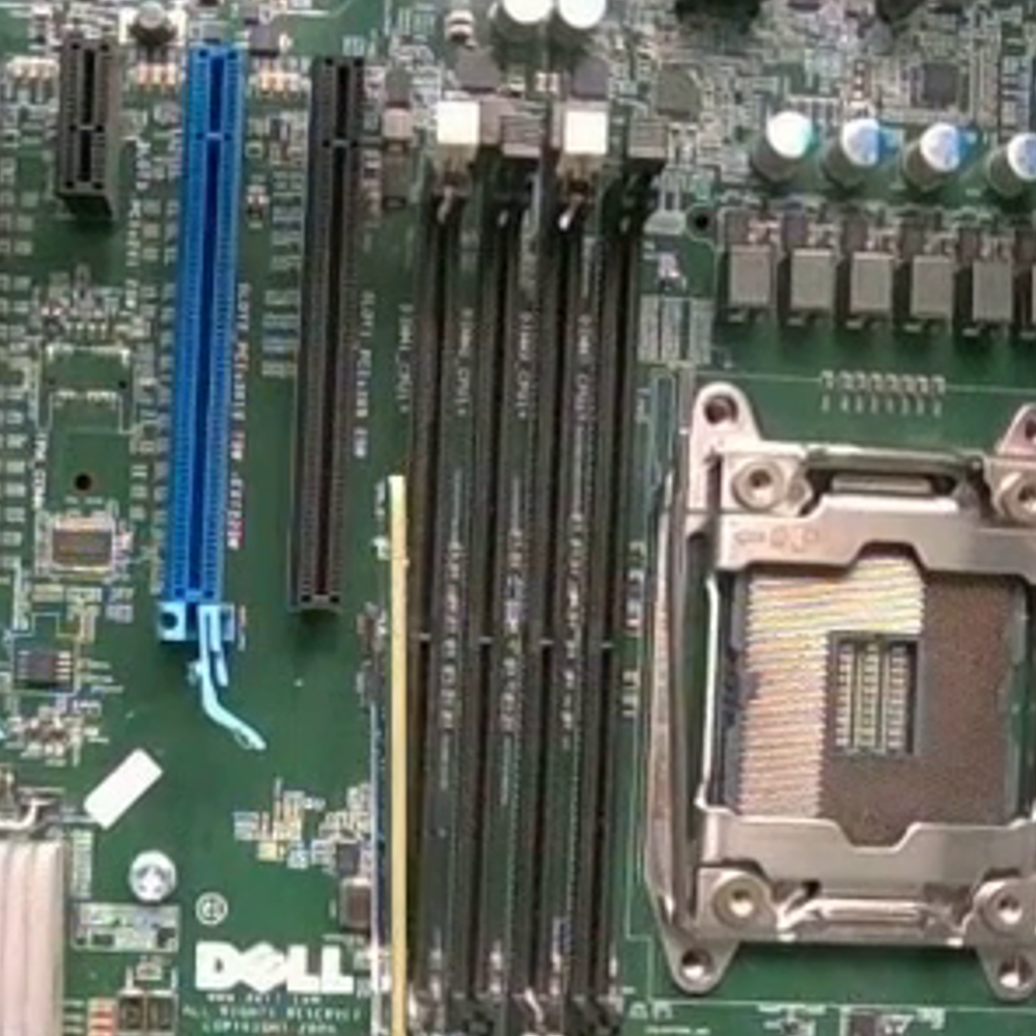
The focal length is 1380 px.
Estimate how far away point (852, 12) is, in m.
0.238
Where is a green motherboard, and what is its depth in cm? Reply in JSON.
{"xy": [526, 334], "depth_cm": 23.4}
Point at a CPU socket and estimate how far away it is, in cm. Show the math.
Position in the image: (869, 631)
Edges: (869, 449), (869, 943)
Size in the image = 943 − 449 = 494 px
True size ≈ 8.4 cm
Depth = focal length × true size ÷ size in the image = 1380 × 8.4 ÷ 494 = 23.5 cm
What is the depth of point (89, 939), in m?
0.233
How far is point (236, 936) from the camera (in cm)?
23.5
